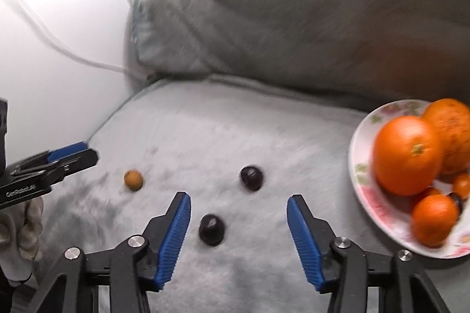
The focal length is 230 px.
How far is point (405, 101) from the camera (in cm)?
19.8
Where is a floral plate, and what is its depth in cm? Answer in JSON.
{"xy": [381, 218], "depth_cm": 13.2}
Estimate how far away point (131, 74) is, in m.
0.45
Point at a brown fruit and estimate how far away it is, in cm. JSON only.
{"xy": [133, 179], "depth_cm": 25.6}
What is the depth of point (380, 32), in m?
0.17
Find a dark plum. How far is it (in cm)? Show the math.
Position in the image: (210, 229)
Endpoints: (198, 227), (225, 233)
Apparent size = √((225 − 198)² + (233 − 227)²) = 28 px
Real size ≈ 2.3 cm
Distance from the camera = focal length × real size ÷ apparent size = 230 × 2.3 ÷ 28 = 18.9 cm
